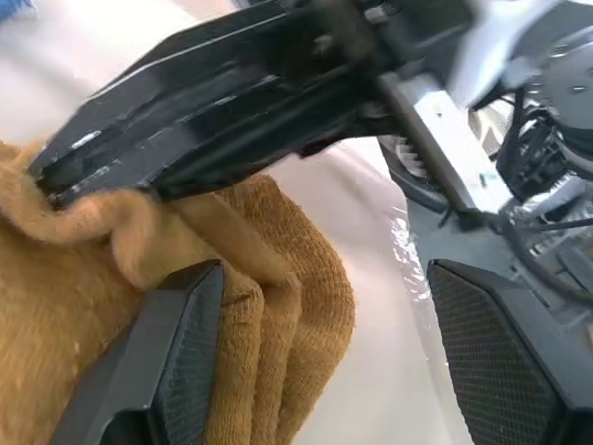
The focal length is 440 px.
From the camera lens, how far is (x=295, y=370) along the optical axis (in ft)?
0.350

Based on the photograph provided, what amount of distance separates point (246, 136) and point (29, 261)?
0.164ft

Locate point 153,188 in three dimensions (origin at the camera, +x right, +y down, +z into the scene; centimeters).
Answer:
(-2.9, -0.7, 8.7)

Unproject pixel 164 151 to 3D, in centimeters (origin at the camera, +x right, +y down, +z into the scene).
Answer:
(-2.7, -1.5, 8.8)

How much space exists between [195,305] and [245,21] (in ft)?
0.209

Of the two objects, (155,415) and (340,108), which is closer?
(155,415)

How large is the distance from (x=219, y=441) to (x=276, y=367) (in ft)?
0.076

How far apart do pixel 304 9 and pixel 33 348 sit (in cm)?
8.9

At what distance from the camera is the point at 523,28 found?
10.5 centimetres

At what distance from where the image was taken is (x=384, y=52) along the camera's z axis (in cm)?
9.7

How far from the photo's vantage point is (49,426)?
0.219 feet

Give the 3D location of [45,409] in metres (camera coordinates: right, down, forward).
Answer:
(-0.041, 0.030, 0.068)

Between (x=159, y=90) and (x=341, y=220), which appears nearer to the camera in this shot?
(x=159, y=90)

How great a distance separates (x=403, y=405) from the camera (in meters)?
0.142

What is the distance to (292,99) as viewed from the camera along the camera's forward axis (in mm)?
101

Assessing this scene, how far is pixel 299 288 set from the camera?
0.119 m

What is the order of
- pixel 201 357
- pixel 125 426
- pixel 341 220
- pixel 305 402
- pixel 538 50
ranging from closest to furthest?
pixel 125 426, pixel 201 357, pixel 305 402, pixel 538 50, pixel 341 220

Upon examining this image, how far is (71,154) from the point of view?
0.082 metres

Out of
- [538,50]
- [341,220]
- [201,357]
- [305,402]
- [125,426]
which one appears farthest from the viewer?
[341,220]

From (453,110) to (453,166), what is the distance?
1.4 centimetres

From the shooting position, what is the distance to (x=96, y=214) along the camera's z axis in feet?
0.261

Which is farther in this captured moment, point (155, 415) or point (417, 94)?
point (417, 94)

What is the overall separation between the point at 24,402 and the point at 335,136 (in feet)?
0.287
